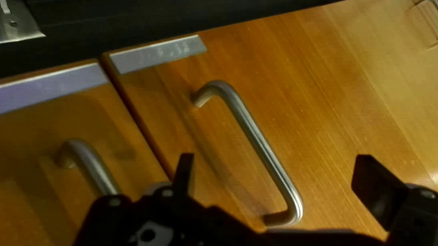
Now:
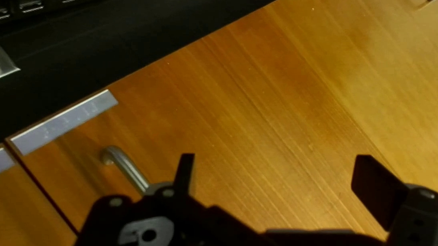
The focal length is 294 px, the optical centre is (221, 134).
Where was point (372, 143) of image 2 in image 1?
[412, 149]
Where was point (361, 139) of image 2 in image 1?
[403, 143]
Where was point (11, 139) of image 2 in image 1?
[110, 55]
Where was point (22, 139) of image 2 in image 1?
[120, 58]
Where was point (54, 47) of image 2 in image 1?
[82, 22]
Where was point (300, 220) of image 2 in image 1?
hidden
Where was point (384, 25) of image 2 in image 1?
[410, 51]
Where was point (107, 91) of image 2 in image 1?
[197, 36]
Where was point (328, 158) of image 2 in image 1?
[380, 153]
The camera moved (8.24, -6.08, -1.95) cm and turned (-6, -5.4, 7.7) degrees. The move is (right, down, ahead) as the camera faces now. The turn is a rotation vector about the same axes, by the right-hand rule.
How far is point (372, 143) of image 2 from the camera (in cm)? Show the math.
In image 1: (412, 149)
Lens distortion: small
With the camera's turn undone = (412, 149) rotated by (6, 5.4, -7.7) degrees = (453, 89)
Disparity in x = 453 - 372 = 81 px
Pixels from centre = 453 - 221 = 232 px
Depth = (focal length * move right - pixels from centre * move ahead) / disparity = (294 * 8.24 - 232 * (-1.95)) / 81 = (2422.56 - (-452.4)) / 81 = 2874.96 / 81 = 35.5 cm
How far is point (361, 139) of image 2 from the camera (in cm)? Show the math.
In image 1: (403, 143)
Lens distortion: small
With the camera's turn undone = (403, 143) rotated by (6, 5.4, -7.7) degrees = (443, 84)
Disparity in x = 443 - 361 = 82 px
Pixels from centre = 443 - 221 = 222 px
Depth = (focal length * move right - pixels from centre * move ahead) / disparity = (294 * 8.24 - 222 * (-1.95)) / 82 = (2422.56 - (-432.9)) / 82 = 2855.46 / 82 = 34.8 cm
